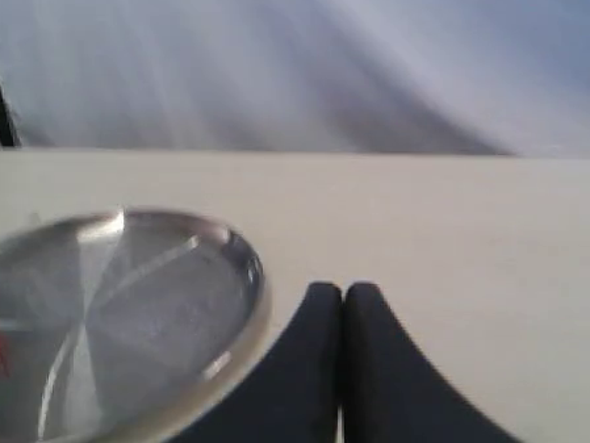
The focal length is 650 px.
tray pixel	(158, 299)
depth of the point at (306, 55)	1118mm
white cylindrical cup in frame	No
